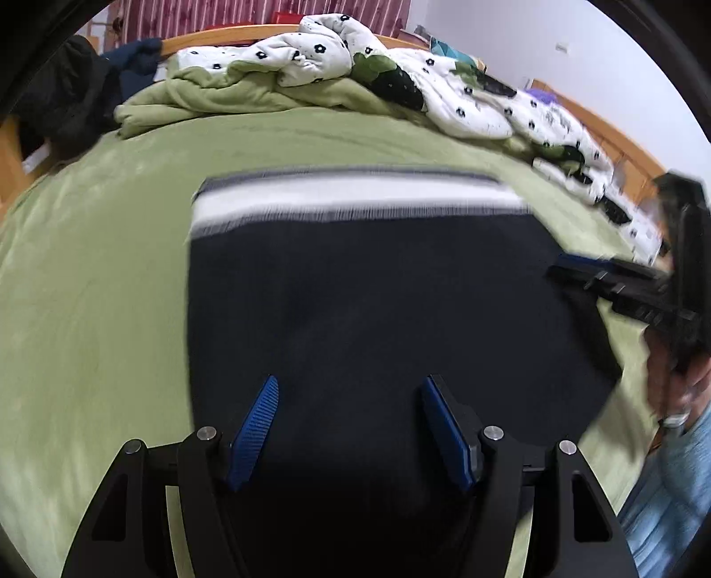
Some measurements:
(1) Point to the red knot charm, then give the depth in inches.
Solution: I can't see the red knot charm here.
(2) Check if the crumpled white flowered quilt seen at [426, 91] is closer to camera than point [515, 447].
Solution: No
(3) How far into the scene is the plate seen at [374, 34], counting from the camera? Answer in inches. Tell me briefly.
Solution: I can't answer that: there isn't a plate in the photo.
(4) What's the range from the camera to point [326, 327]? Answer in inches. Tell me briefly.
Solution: 5.2 in, roughly.
